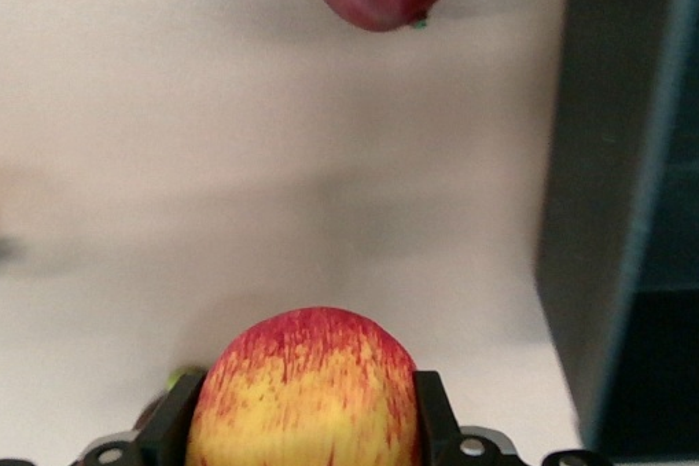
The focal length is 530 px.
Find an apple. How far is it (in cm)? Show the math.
Pixel: (304, 430)
Endpoints: (194, 413), (416, 413)
Size in the image = 416 − 194 = 222 px
Physical size ≈ 5.5 cm
Depth = focal length × physical size / size in the image = 530 × 5.5 / 222 = 13.1 cm
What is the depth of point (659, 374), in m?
0.254
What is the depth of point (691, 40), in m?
0.234
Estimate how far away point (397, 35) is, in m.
0.236
